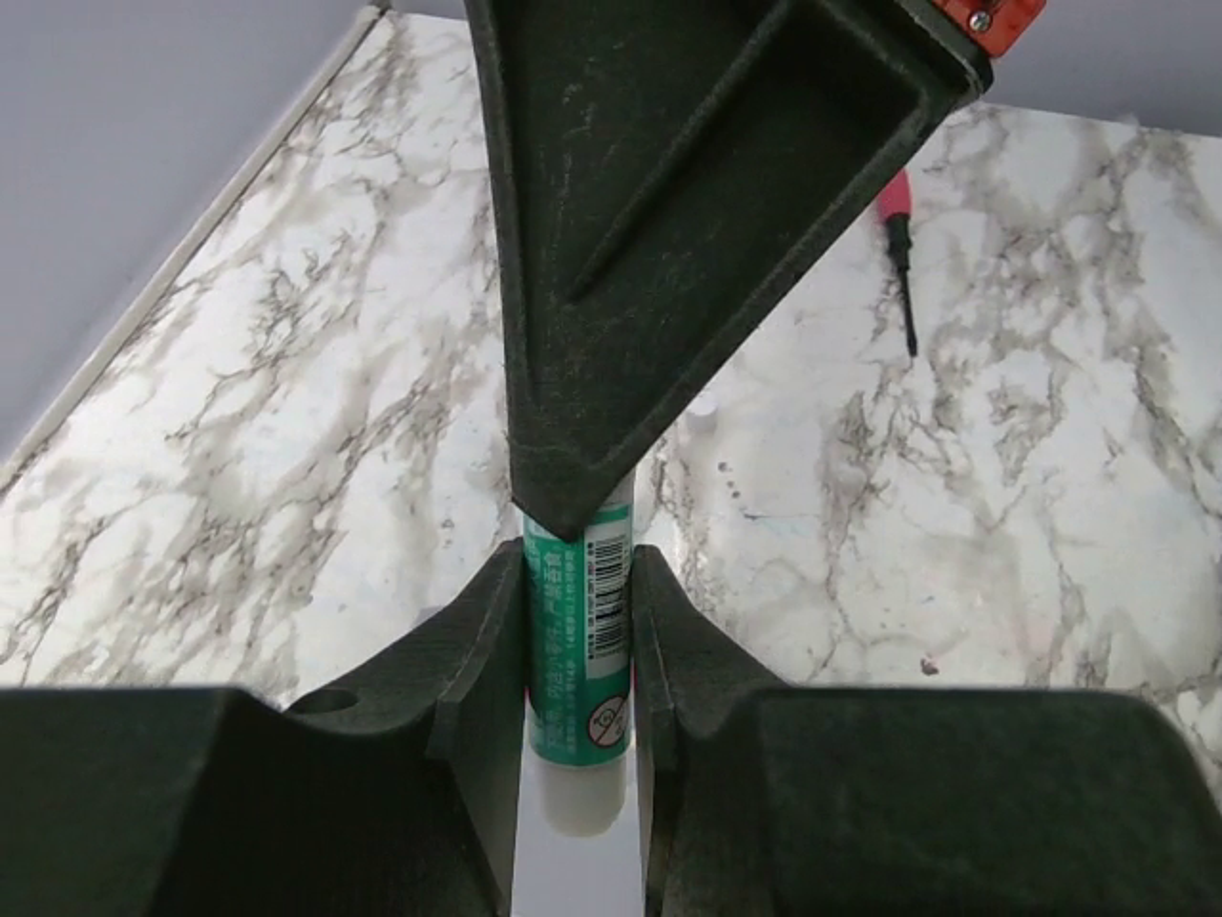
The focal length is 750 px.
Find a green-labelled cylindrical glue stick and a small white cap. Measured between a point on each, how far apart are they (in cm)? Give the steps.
Green-labelled cylindrical glue stick: at (579, 577), depth ≈ 12.5 cm
Small white cap: at (583, 797), depth ≈ 13.8 cm
Offset across the image ≈ 4.3 cm
Depth offset = 13.8 - 12.5 = 1.3 cm
Total distance = √(offset across the image² + depth offset²) = √(4.3² + 1.3²) = 4.5 cm
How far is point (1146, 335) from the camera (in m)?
0.472
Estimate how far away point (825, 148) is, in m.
0.102
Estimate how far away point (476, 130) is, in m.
0.609
